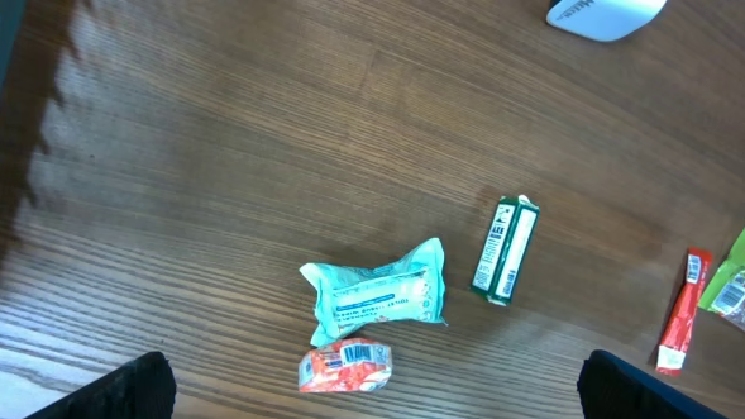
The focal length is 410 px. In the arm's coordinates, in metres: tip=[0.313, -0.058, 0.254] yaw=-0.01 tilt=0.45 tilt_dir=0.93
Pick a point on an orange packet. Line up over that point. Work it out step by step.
Orange packet: pixel (348, 366)
Spot straight below the gripper: (293, 238)
Error right in the image ~ 0.038 m
Error up in the image ~ -0.099 m
Image right, in the arm's axes = (cos(yaw), sin(yaw)) = (cos(-0.01), sin(-0.01)) = (1.000, -0.010)
Image up, in the arm's axes = (-sin(yaw), cos(yaw)) = (0.010, 1.000)
Move = error right * image right + error up * image up = 0.038 * (1.000, -0.010) + (-0.099) * (0.010, 1.000) = (0.037, -0.099) m
Goal = tip + move = (0.313, -0.058) + (0.037, -0.099) = (0.350, -0.157) m
Distance to move = sqrt(0.037**2 + (-0.099)**2) = 0.106 m
Lined up before moving (within 0.02 m)? 0.106 >= 0.02, so no
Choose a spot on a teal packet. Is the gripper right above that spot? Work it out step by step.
Teal packet: pixel (394, 291)
Spot straight below the gripper: (293, 238)
Error right in the image ~ 0.076 m
Error up in the image ~ -0.040 m
Image right, in the arm's axes = (cos(yaw), sin(yaw)) = (cos(-0.01), sin(-0.01)) = (1.000, -0.010)
Image up, in the arm's axes = (-sin(yaw), cos(yaw)) = (0.010, 1.000)
Move = error right * image right + error up * image up = 0.076 * (1.000, -0.010) + (-0.040) * (0.010, 1.000) = (0.076, -0.041) m
Goal = tip + move = (0.313, -0.058) + (0.076, -0.041) = (0.389, -0.099) m
Distance to move = sqrt(0.076**2 + (-0.041)**2) = 0.086 m
Lined up (within 0.02 m)? 0.086 >= 0.02, so no
